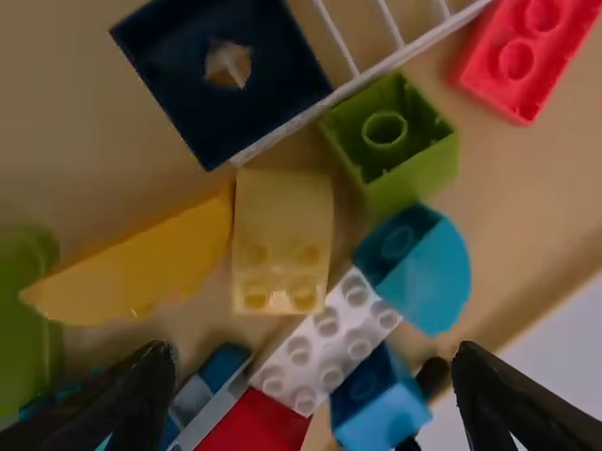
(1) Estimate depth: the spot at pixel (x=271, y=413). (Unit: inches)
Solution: 5.7 in
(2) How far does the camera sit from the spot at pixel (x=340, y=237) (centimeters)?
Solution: 14.2 cm
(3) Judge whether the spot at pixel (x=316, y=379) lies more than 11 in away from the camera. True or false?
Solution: False
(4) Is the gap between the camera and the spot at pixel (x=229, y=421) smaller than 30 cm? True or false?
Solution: True
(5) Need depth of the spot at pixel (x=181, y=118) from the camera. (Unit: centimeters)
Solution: 7.6 cm
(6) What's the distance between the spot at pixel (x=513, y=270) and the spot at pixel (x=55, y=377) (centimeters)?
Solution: 18.7 cm
